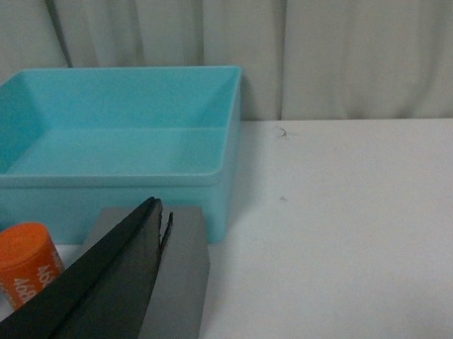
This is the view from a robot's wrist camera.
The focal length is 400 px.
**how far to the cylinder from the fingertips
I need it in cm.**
roughly 30.4 cm

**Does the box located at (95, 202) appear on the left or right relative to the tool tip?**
left

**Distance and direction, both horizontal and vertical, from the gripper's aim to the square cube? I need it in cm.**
left: 7.6 cm and down: 17.8 cm

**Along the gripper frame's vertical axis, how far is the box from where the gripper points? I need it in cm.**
down: 19.4 cm

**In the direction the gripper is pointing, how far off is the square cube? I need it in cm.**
roughly 12.2 cm

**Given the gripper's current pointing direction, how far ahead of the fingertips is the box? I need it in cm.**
roughly 20.6 cm

